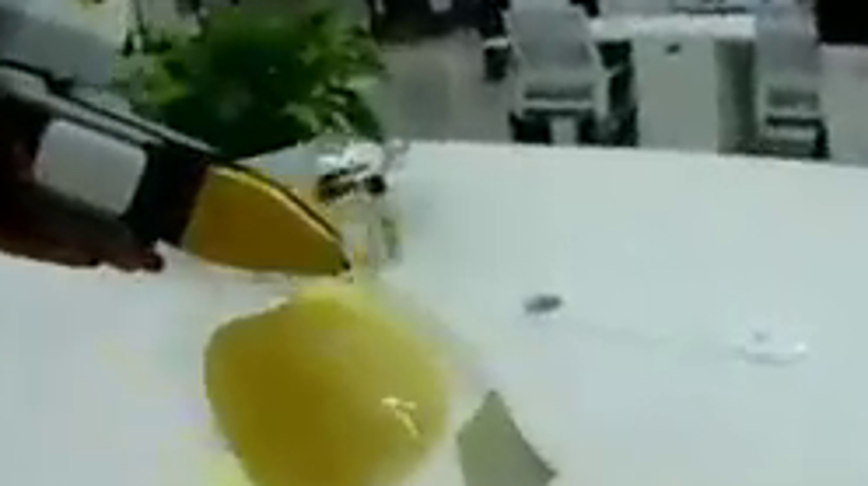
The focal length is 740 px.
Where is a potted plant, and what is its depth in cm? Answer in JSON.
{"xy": [250, 89], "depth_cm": 87.5}
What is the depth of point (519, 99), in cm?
359.6
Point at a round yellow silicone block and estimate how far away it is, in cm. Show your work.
Position in the image: (327, 386)
Edges: (233, 446), (433, 346)
Apparent size = √((433 - 233)² + (446 - 346)²) = 224 px
Actual size ≈ 7.3 cm
Depth = focal length · actual size / apparent size = 740 · 7.3 / 224 = 24.1 cm
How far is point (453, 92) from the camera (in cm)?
495.4
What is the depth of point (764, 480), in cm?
40.0
